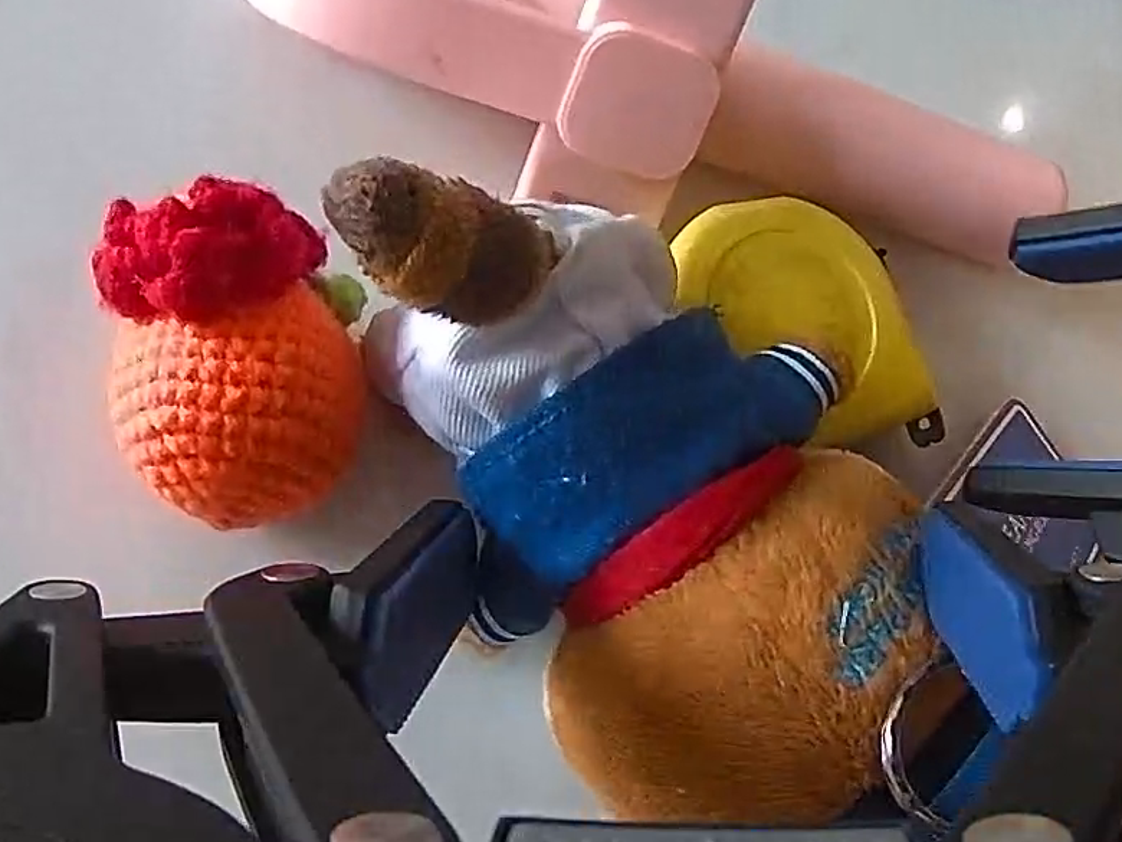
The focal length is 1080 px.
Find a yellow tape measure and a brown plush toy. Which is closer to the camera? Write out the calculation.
Yellow tape measure: at (803, 274), depth ≈ 20.0 cm
Brown plush toy: at (732, 648), depth ≈ 13.9 cm
Compare the depths: 13.9 < 20.0
Answer: brown plush toy
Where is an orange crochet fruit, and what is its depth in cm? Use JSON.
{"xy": [235, 383], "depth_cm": 14.4}
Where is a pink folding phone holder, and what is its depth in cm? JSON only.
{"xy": [472, 0], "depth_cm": 18.0}
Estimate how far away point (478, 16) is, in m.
0.181
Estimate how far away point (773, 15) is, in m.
0.253
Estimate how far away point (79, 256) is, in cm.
17.6
